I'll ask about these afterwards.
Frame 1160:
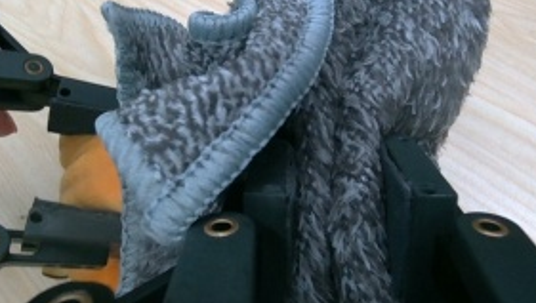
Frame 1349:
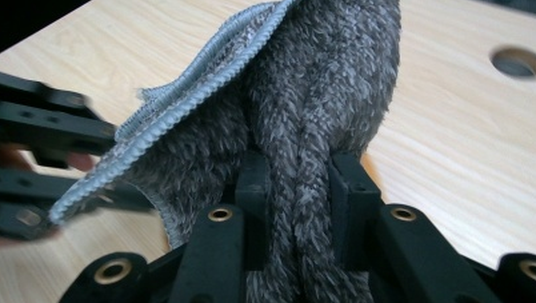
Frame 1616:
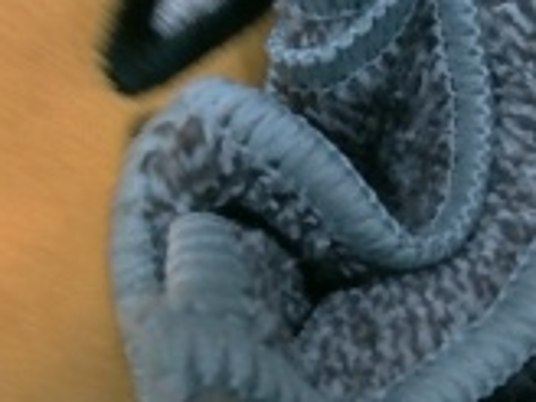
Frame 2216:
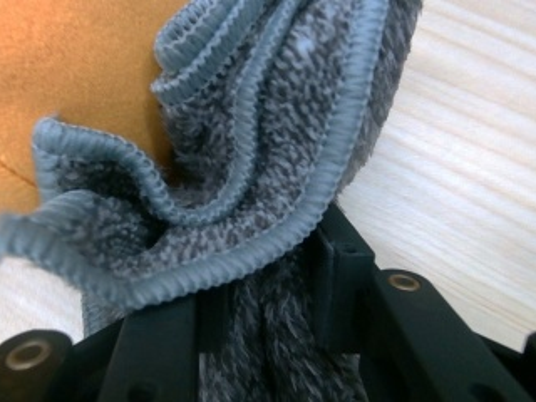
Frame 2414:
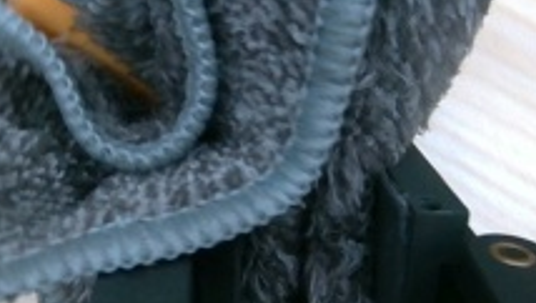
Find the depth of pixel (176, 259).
7.4 cm
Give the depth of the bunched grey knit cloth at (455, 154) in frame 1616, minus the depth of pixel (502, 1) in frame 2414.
-10.9 cm
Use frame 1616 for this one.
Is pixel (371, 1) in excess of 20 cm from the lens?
no
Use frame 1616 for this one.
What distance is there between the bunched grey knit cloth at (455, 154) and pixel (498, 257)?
1.3 cm
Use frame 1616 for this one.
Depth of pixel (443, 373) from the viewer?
7.3 cm
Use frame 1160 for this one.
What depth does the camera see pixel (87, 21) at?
28.9 cm
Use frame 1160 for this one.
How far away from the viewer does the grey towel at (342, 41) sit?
9.4 cm
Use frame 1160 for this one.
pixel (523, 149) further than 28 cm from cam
no
